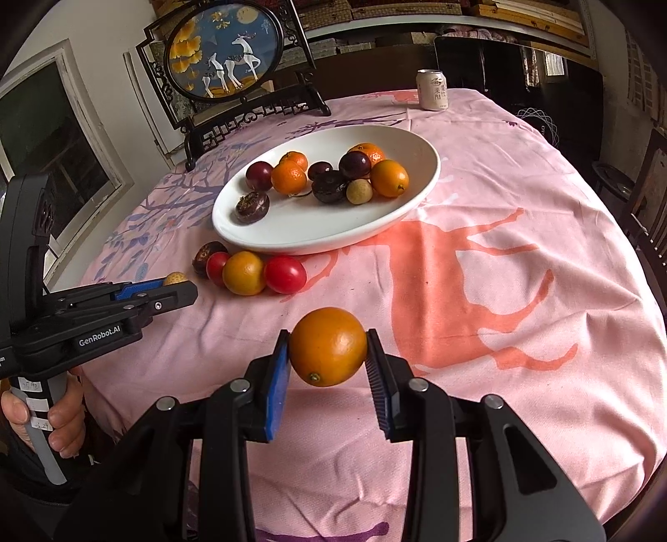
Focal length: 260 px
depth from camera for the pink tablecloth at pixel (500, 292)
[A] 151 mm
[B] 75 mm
[A] 151 mm
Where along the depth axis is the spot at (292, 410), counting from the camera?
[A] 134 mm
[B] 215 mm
[A] 134 mm
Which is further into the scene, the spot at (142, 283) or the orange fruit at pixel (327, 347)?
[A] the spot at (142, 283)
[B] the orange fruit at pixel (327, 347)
[A] the spot at (142, 283)
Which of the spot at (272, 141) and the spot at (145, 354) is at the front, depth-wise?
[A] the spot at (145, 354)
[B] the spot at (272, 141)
[A] the spot at (145, 354)
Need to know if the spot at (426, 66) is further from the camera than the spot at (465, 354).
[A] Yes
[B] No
[A] Yes
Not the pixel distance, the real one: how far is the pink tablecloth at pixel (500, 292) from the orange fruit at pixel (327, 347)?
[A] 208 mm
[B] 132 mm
[B] 132 mm
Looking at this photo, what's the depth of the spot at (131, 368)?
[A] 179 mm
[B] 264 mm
[A] 179 mm
